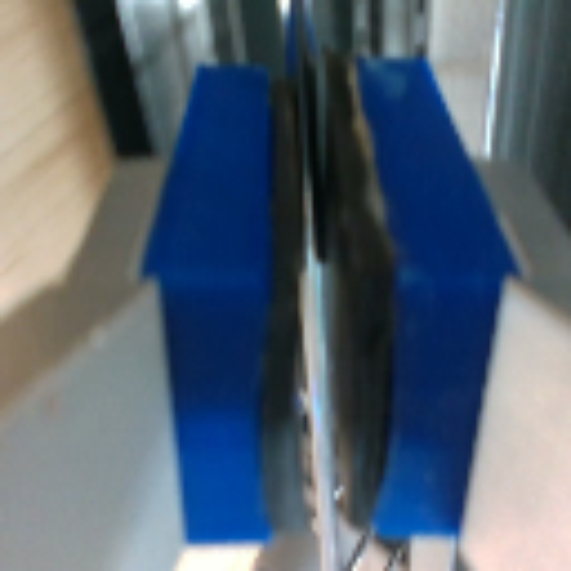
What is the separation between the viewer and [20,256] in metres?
0.15

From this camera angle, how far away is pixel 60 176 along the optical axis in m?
0.15

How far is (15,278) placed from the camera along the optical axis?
14.8cm

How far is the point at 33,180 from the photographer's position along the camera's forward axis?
145 millimetres

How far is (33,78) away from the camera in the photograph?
139mm

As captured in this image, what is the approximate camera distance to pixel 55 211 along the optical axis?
152mm

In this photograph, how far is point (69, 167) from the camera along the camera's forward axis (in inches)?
6.00

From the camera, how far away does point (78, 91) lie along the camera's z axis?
0.490 feet

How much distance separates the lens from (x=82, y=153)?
0.15m
